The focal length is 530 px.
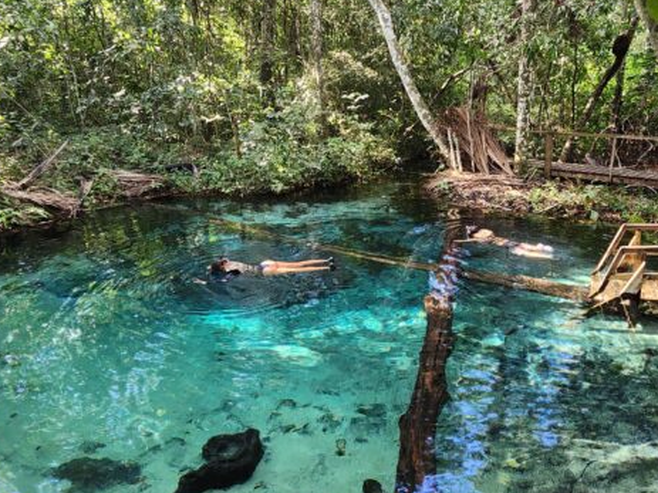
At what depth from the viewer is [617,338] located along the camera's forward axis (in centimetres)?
581

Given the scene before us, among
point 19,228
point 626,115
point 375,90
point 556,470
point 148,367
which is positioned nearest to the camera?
point 556,470

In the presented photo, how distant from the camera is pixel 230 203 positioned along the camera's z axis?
1400 centimetres

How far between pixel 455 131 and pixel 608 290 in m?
9.67

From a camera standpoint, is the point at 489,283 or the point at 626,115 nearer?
the point at 489,283

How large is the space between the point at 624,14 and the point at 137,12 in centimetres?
1222

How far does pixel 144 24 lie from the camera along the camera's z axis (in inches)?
588

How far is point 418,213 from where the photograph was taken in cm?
1240

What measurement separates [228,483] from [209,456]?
1.01 ft

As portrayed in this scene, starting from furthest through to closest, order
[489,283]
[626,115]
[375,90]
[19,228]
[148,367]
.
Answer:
[375,90] → [626,115] → [19,228] → [489,283] → [148,367]

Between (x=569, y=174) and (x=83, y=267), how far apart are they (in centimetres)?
1100

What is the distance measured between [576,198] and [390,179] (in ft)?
21.6

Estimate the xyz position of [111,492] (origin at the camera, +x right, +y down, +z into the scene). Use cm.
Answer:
(-160, 186, 433)

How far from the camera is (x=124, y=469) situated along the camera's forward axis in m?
4.57

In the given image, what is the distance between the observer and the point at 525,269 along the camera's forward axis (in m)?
8.35

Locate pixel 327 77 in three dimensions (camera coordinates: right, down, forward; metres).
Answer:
(0.06, -5.50, 17.27)

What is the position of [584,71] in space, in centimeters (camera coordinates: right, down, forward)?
(783, -533, 1513)

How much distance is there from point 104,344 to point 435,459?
4.24m

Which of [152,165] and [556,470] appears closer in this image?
[556,470]

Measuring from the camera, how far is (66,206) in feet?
40.5

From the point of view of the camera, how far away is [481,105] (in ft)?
51.9

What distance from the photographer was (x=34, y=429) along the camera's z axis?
514 centimetres

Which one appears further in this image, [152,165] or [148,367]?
[152,165]
